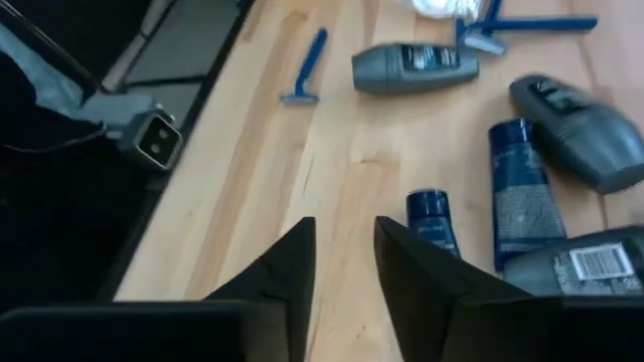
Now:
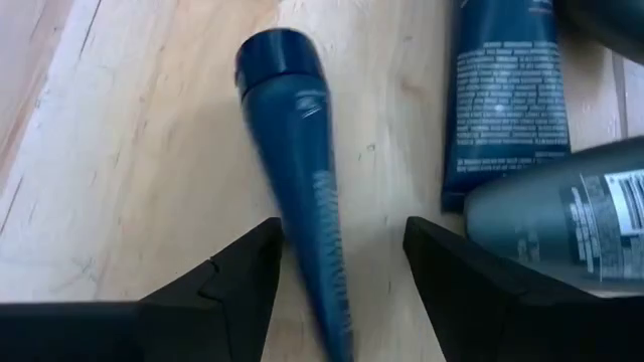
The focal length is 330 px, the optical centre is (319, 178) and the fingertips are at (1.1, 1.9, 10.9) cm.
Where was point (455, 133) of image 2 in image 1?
[498, 232]
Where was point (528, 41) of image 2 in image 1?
[531, 184]
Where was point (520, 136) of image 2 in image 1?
[534, 232]
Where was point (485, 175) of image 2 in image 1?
[516, 252]
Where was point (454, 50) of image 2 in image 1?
[493, 190]
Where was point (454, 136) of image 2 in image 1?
[497, 233]
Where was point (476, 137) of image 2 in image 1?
[509, 234]
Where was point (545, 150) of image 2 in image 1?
[552, 239]
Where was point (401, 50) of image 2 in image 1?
[466, 191]
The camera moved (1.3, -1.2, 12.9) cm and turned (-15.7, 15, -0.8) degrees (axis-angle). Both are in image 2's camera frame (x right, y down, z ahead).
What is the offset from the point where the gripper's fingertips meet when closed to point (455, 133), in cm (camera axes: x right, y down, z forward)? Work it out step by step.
Same point in image 1: (498, 232)
Lens distortion: small
Without the rotation = (498, 232) rotated by (15.7, -15, 0.8) degrees = (397, 141)
Shift in x = 397 − 455 = -58 px
Pixels from centre = 397 − 319 = 78 px
Depth = (focal length × move right − pixels from centre × move ahead) ÷ shift = (330 × 1.3 − 78 × 12.9) ÷ (-58) = (429 − 1006.2) ÷ (-58) = -577.2 ÷ (-58) = 10.0 cm
Right of the camera = (x − centre x) × depth ÷ focal length = (455 − 319) × 10.0 ÷ 330 = 4.1 cm
Down from the camera = (y − centre y) × depth ÷ focal length = (133 − 178) × 10.0 ÷ 330 = -1.4 cm
Offset = (right, down, depth) − fingertips = (4.1, -1.4, 10.0) − (1.1, 1.9, 10.9) = (3.0, -3.3, -0.9) cm
Between the fingers? no
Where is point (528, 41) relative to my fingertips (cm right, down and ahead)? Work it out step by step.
Same point in image 1: (531, 184)
Lens distortion: small
Without the rotation = (531, 184) rotated by (15.7, -15, 0.8) degrees = (429, 98)
Shift in x = 429 − 528 = -99 px
Pixels from centre = 429 − 319 = 110 px
Depth = (focal length × move right − pixels from centre × move ahead) ÷ shift = (330 × 1.3 − 110 × 12.9) ÷ (-99) = (429 − 1419) ÷ (-99) = -990 ÷ (-99) = 10.0 cm
Right of the camera ≈ 6.5 cm
Down from the camera ≈ -4.2 cm
Offset = (right, down, depth) − fingertips = (6.5, -4.2, 10.0) − (1.1, 1.9, 10.9) = (5.4, -6.1, -0.9) cm
Between the fingers? no
